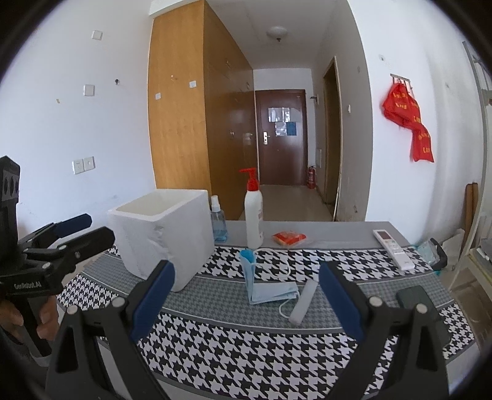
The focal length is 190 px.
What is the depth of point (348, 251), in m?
0.420
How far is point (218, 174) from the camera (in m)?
1.706
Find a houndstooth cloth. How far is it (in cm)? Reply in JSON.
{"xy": [246, 344], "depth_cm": 22.7}
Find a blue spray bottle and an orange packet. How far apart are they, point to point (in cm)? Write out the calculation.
Blue spray bottle: pixel (217, 224), depth ~ 50.3 cm
Orange packet: pixel (289, 238), depth ~ 47.0 cm
Gap in the image plane ~ 19.0 cm
Depth gap = 50.3 - 47.0 = 3.3 cm
Distance = sqrt(gap in the image plane**2 + depth gap**2) = sqrt(19.0**2 + 3.3**2) = 19.3 cm
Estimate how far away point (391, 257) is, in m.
0.362
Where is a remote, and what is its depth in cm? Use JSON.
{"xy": [393, 249], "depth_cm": 36.1}
